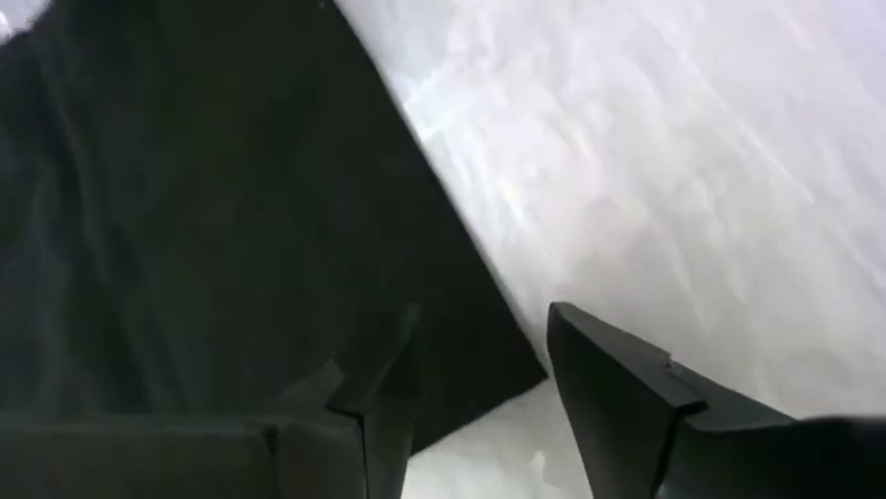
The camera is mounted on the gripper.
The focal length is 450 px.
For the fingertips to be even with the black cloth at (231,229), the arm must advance five centimetres.
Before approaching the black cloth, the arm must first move nine centimetres left and one centimetre up.
